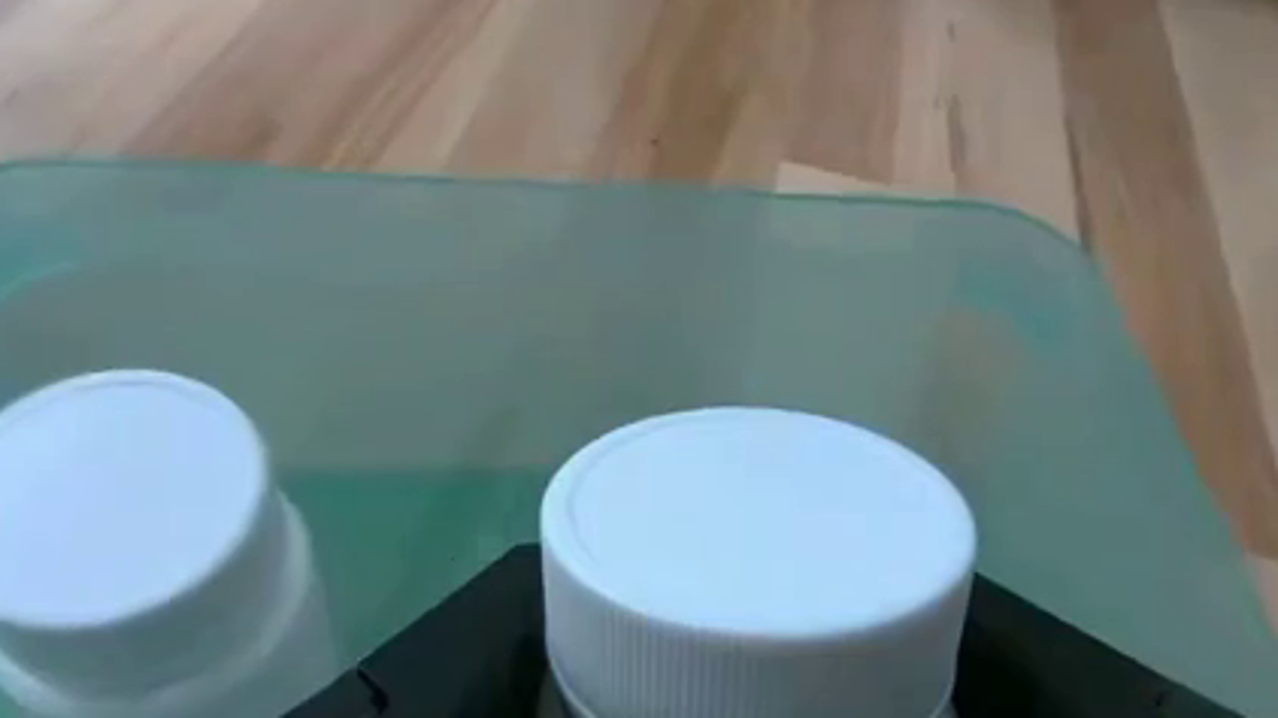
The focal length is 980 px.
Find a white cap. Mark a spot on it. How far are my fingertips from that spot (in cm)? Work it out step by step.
Where the fingertips would meet: at (746, 606), depth ≈ 11.0 cm
White cap: at (758, 543), depth ≈ 7.7 cm
Forward = object depth - fingertip depth = 7.7 - 11.0 = -3.3 cm
Right of the fingertips ≈ -0.2 cm
Down from the fingertips ≈ -1.1 cm
Straight-line distance = sqrt(forward^2 + right^2 + down^2) = sqrt((-3.3)^2 + (-0.2)^2 + (-1.1)^2) = 3.5 cm
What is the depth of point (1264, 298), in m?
0.275
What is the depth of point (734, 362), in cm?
23.4
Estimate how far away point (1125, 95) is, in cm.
33.1
